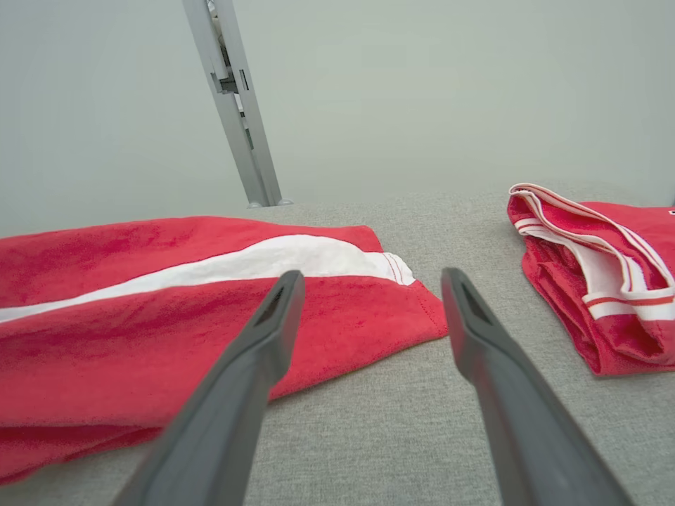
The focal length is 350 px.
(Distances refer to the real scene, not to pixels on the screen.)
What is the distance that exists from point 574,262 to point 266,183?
640mm

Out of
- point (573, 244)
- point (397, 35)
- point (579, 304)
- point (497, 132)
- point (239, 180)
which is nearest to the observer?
point (579, 304)

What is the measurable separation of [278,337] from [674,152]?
3.298 ft

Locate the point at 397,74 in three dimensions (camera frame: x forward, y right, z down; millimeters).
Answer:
(638, 111, -333)

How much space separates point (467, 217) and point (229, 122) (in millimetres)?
540

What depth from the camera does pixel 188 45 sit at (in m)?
0.629

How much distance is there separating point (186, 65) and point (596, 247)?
0.709m

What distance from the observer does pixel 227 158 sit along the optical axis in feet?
2.439

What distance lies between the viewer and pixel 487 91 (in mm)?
648

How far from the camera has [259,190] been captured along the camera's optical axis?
0.783 meters

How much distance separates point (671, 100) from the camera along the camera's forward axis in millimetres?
642

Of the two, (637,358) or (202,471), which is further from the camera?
(637,358)

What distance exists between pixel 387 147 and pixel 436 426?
0.617 m

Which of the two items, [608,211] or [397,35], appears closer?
[608,211]

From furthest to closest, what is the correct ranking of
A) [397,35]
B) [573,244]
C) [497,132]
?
[497,132] > [397,35] > [573,244]

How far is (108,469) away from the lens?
0.628 ft

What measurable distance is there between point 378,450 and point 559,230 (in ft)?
0.670

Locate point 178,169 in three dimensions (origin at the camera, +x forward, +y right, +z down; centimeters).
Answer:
(76.0, -33.9, -17.9)

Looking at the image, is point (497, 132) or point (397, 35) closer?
point (397, 35)

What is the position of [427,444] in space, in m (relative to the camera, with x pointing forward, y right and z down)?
(0.177, 0.047, 0.100)

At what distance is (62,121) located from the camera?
0.714 m

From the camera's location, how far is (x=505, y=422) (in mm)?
65

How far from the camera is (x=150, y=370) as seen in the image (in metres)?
0.187
